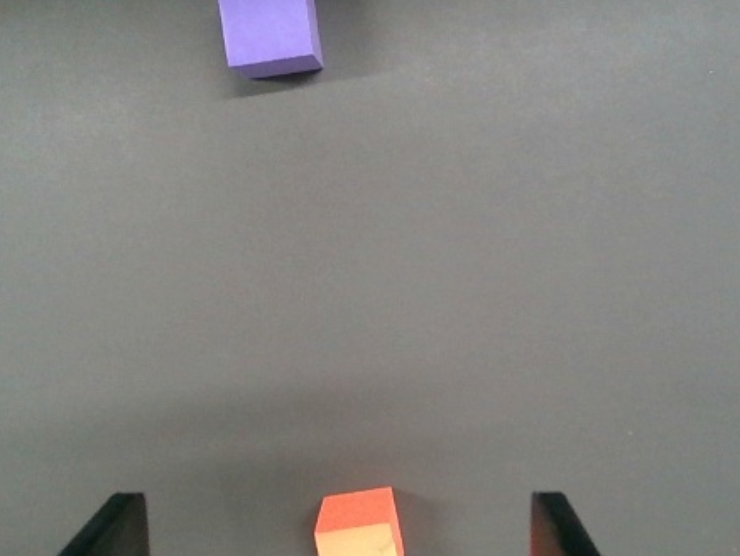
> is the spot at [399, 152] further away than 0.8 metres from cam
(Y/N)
N.
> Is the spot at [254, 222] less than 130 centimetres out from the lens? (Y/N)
Y.
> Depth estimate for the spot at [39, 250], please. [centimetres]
54.5 centimetres.
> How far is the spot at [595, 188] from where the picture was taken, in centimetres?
51.5 centimetres.
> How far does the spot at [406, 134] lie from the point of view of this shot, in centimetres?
51.6 centimetres.
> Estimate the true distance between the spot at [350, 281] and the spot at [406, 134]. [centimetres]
12.6 centimetres.
